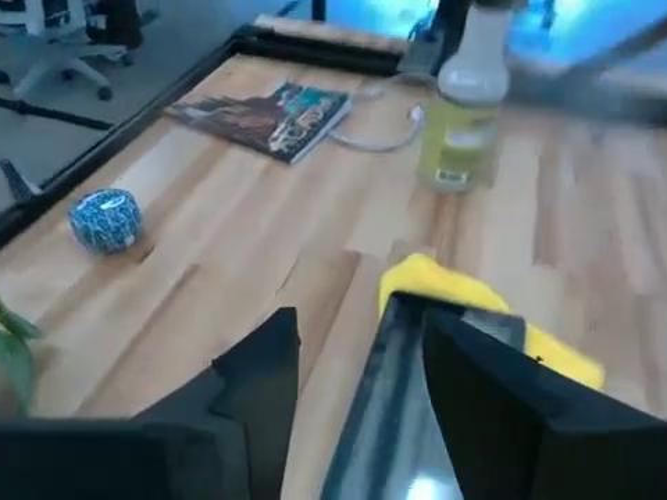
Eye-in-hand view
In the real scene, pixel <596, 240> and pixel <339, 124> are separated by 14.0 inches, point to point.
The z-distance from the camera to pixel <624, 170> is 22.9 inches.
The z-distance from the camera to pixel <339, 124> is 25.1 inches.
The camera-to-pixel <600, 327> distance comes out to 16.0 inches.
